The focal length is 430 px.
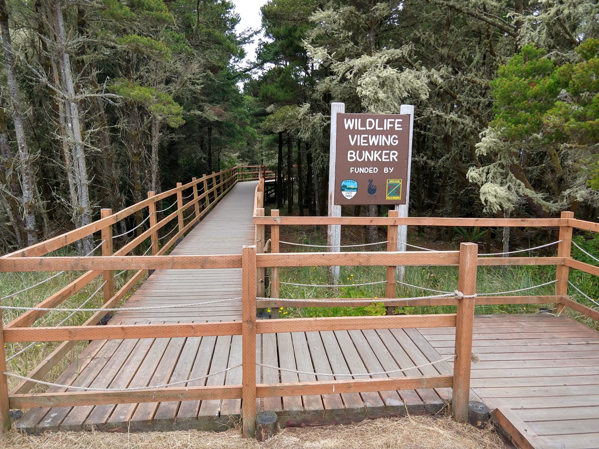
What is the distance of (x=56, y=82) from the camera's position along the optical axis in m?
11.9

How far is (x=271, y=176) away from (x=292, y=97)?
69.7 ft

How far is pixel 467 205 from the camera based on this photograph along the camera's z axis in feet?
60.6

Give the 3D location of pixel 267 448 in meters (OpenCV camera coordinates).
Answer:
(-0.20, 1.44, 2.72)

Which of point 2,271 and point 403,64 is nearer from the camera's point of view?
point 2,271

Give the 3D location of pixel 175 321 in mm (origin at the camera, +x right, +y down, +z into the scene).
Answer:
(-1358, 1063, 4660)

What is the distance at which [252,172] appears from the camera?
114 ft

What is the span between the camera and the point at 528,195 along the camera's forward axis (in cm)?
813

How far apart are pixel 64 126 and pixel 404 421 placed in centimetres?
1186

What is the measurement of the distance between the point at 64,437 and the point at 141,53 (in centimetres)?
1220

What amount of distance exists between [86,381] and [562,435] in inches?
135

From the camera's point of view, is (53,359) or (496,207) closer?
(53,359)

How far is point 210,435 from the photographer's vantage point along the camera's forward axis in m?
2.82

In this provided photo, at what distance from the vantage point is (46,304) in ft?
11.6

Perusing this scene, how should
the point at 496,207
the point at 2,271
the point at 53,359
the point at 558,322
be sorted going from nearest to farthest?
the point at 2,271 → the point at 53,359 → the point at 558,322 → the point at 496,207

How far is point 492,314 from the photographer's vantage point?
199 inches

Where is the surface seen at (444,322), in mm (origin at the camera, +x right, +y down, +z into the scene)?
(1014, 690, 2982)

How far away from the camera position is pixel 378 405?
3.04m

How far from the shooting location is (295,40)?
14805 millimetres

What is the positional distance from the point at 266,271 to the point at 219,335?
310cm

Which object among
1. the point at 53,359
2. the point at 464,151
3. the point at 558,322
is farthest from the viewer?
the point at 464,151

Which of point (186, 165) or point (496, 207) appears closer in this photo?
point (496, 207)

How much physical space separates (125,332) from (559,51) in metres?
9.68
